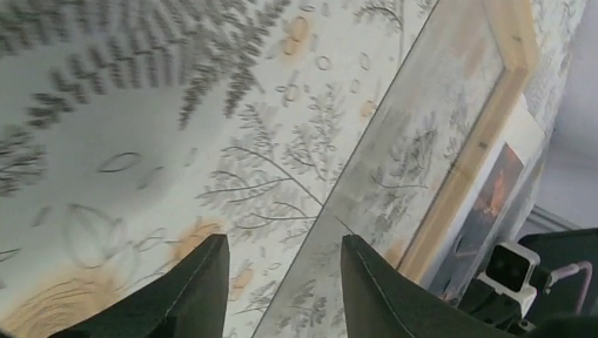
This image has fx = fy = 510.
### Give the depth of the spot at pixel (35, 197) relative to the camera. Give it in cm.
12.2 centimeters

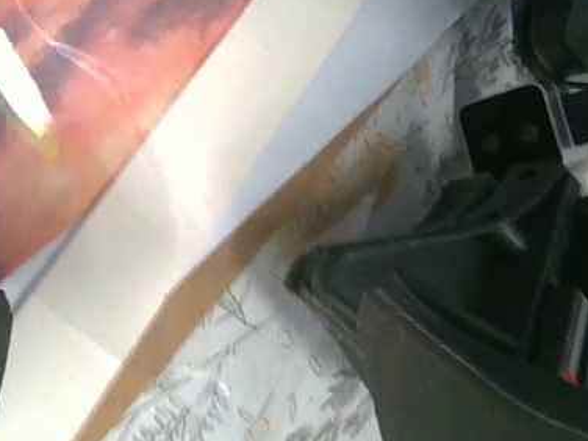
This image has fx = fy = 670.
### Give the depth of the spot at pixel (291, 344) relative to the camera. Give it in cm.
24.9 centimeters

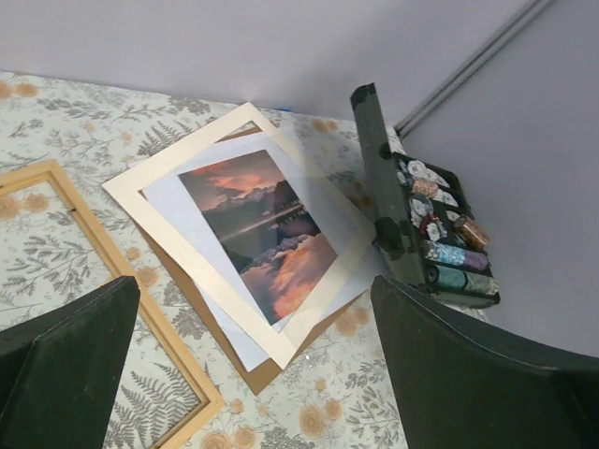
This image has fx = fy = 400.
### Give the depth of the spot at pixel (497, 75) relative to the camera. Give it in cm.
91.7 centimeters

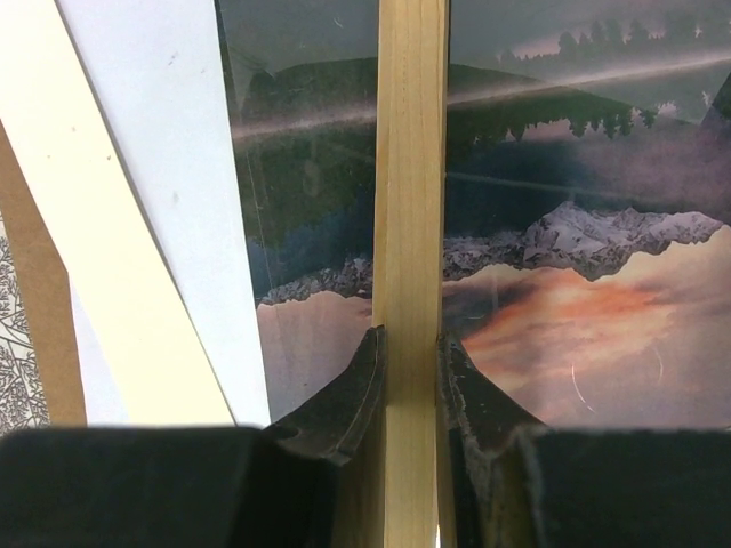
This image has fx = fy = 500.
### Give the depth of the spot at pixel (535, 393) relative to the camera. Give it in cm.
16.9 centimeters

